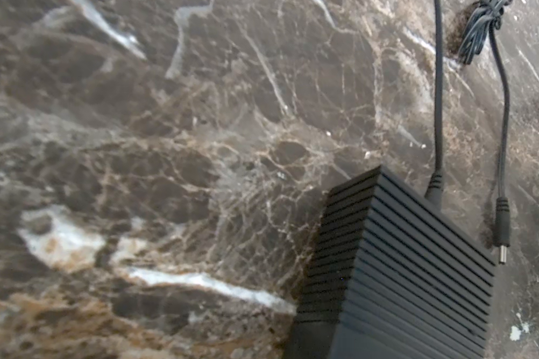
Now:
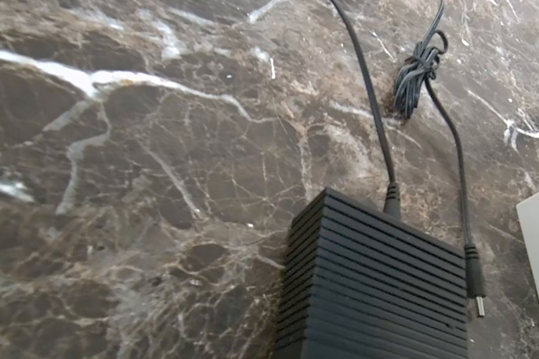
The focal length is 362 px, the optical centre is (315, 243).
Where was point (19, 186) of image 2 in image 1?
[132, 40]
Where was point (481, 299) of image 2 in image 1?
[504, 248]
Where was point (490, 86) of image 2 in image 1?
[538, 51]
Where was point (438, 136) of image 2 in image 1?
[489, 89]
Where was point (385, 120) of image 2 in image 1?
[447, 61]
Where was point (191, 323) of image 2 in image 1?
[277, 211]
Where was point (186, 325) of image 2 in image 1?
[273, 213]
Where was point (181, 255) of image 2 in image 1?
[270, 147]
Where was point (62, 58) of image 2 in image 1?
out of view
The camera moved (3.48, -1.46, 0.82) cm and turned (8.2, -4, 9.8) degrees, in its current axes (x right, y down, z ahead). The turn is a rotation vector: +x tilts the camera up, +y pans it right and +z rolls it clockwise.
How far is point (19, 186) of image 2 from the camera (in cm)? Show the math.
Same point in image 1: (132, 40)
Lens distortion: small, but non-square pixels can throw off triangulation
Depth ≈ 10.7 cm
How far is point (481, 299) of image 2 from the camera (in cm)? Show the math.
Same point in image 1: (504, 248)
Lens distortion: small
Without the rotation = (504, 248) rotated by (-8.2, 4, -9.8) degrees = (541, 265)
Parallax in x = 541 - 481 = 60 px
Pixels from centre = 541 - 315 = 226 px
Depth = (focal length × move right - pixels from centre × move ahead) / parallax = (362 × 3.48 - 226 × 0.82) / 60 = (1259.76 - 185.32) / 60 = 1074.44 / 60 = 17.9 cm
